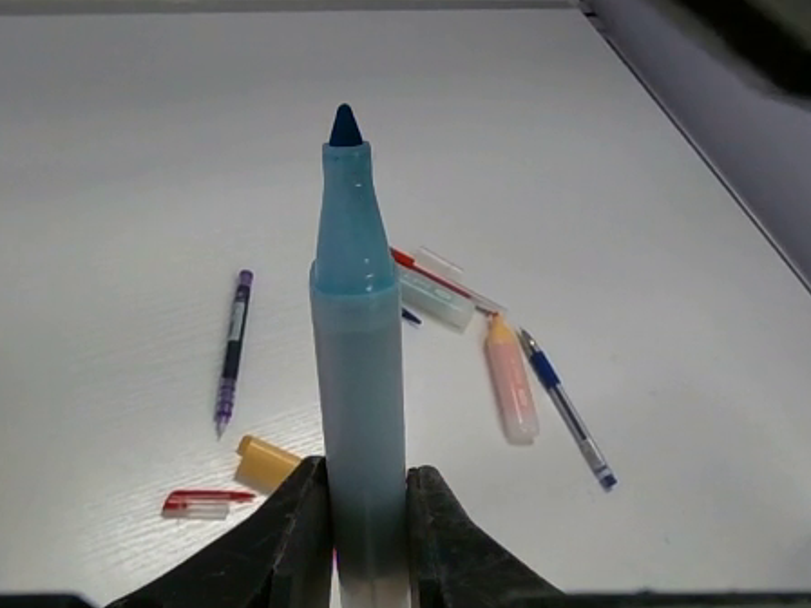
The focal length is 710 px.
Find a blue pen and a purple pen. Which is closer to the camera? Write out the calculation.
Blue pen: pixel (355, 312), depth ≈ 10.6 cm
Purple pen: pixel (227, 384), depth ≈ 42.8 cm
Depths: 10.6 < 42.8
Closer to the camera: blue pen
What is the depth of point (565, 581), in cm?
45.7
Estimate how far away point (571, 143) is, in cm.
69.8
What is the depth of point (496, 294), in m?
0.559
